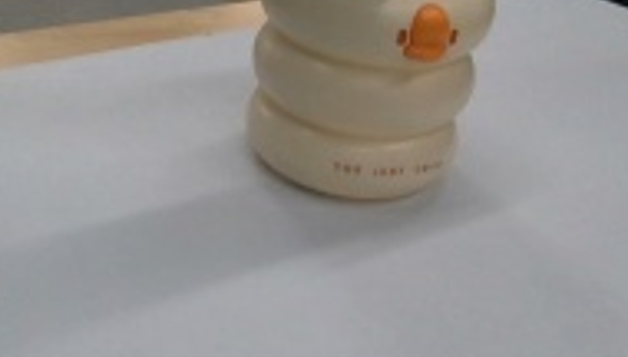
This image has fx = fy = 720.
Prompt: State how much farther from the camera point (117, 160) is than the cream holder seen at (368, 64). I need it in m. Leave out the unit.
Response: 0.047

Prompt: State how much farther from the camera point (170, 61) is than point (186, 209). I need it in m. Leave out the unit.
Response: 0.133

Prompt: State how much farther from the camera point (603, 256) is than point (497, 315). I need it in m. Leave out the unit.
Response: 0.045

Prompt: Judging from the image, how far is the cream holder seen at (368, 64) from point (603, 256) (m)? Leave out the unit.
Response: 0.138

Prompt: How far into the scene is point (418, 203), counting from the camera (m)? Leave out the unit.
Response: 0.347

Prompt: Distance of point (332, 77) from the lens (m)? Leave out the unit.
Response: 0.304

